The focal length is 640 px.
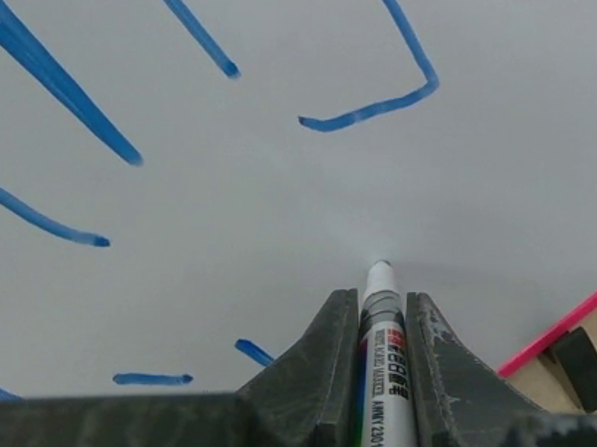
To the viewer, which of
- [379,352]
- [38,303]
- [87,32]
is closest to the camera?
[379,352]

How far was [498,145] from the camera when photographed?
17.7 centimetres

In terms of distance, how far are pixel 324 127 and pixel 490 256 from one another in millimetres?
70

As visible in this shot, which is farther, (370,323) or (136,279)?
(136,279)

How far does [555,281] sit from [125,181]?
0.14 meters

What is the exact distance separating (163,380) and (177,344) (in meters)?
0.01

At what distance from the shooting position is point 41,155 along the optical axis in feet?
0.51

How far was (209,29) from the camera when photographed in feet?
0.49

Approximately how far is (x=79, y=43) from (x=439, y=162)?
3.74 inches

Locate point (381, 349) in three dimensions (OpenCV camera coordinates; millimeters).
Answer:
(14, 21, 103)

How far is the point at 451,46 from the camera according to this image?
6.43 inches

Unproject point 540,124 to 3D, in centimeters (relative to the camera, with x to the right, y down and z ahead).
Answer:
(7.1, -2.9, 17.7)

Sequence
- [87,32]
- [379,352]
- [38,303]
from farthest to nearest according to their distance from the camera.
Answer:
[38,303], [87,32], [379,352]

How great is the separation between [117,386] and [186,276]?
0.122 feet

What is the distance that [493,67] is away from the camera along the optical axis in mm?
167

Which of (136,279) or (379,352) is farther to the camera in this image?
(136,279)

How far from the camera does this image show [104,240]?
0.17 meters

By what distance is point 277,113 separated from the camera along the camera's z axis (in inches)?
6.37

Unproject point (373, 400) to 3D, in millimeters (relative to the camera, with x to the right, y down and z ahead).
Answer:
(10, 24, 85)

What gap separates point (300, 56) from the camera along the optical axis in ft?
0.52

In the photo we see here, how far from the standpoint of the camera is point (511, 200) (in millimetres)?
186

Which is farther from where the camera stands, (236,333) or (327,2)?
(236,333)

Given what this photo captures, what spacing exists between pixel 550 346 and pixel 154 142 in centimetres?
14.8
